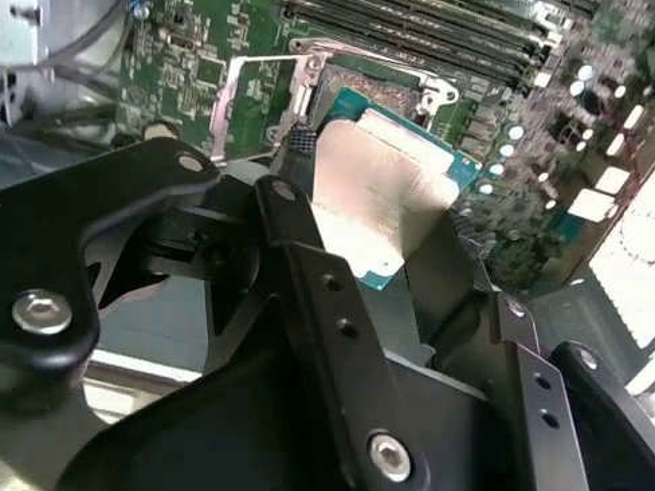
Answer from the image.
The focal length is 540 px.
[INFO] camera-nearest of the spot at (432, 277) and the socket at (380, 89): The spot at (432, 277).
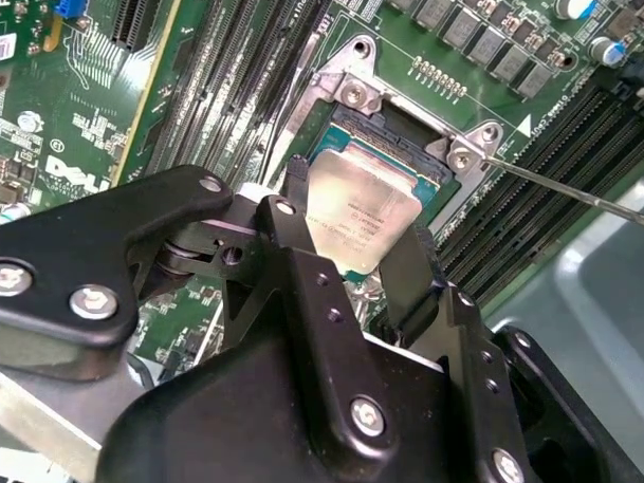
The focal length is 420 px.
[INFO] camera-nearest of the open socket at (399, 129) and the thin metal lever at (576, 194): The thin metal lever.
